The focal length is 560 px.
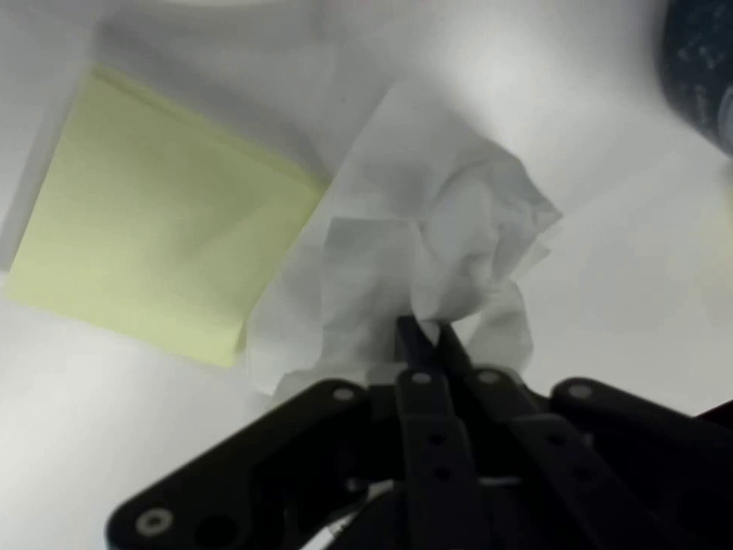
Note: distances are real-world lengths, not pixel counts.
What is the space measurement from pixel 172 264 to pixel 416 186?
0.256 feet

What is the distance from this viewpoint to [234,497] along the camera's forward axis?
0.290 feet

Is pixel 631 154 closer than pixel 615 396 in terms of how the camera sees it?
No

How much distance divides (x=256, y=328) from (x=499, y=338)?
0.075 meters

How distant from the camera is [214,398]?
225 mm

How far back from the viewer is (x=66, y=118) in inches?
5.63

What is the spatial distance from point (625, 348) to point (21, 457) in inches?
10.34

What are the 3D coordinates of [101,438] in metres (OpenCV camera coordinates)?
(-0.111, 0.069, 0.227)

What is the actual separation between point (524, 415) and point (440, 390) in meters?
0.020

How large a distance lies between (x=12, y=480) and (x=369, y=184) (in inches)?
8.24

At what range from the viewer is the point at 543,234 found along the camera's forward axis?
0.515 ft

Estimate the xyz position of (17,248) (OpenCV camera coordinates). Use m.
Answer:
(-0.101, -0.008, 0.156)

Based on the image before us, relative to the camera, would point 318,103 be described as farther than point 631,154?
No

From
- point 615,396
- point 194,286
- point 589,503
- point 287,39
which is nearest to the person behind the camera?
point 589,503

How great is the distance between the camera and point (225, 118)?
0.152m

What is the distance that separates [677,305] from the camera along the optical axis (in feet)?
0.788

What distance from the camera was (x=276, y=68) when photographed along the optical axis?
147mm

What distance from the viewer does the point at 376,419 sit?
121 millimetres

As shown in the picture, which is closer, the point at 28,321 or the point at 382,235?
the point at 382,235

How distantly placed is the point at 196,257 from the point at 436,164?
77mm

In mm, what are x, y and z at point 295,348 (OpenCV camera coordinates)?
(-22, 22, 169)

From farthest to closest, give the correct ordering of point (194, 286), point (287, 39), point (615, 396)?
point (194, 286) → point (287, 39) → point (615, 396)

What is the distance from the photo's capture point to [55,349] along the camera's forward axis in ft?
0.631
